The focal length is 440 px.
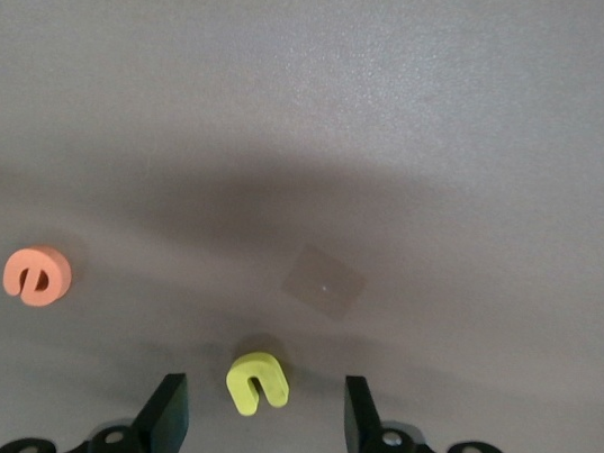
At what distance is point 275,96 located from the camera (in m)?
0.170

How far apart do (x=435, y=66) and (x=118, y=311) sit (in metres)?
0.165

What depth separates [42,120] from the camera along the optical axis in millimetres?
177

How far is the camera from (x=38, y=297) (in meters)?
0.182

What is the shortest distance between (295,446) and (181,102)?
0.521 ft

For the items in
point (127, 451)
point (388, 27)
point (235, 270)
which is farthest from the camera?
point (235, 270)

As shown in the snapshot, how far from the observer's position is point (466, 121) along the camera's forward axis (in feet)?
0.548

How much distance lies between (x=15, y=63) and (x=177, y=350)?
0.135m

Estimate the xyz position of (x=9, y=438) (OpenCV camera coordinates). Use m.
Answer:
(-0.143, 0.104, 0.205)

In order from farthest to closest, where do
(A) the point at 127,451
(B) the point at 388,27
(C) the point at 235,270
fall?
(C) the point at 235,270, (B) the point at 388,27, (A) the point at 127,451

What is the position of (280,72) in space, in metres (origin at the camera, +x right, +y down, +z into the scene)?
(-0.008, -0.059, 0.168)

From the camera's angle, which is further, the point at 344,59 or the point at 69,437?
the point at 69,437

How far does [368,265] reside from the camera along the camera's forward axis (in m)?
0.179

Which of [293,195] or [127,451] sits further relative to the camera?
[293,195]

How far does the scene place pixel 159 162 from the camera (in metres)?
0.177

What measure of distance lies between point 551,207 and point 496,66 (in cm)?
5.8

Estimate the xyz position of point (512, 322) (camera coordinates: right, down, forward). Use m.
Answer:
(0.088, 0.040, 0.180)

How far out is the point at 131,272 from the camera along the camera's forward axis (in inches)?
7.34

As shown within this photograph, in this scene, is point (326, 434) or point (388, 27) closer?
point (388, 27)

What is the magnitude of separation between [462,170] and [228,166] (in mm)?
92

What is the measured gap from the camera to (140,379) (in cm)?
19.5

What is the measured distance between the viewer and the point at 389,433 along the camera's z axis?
0.371 feet

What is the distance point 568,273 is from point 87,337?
20.8 cm
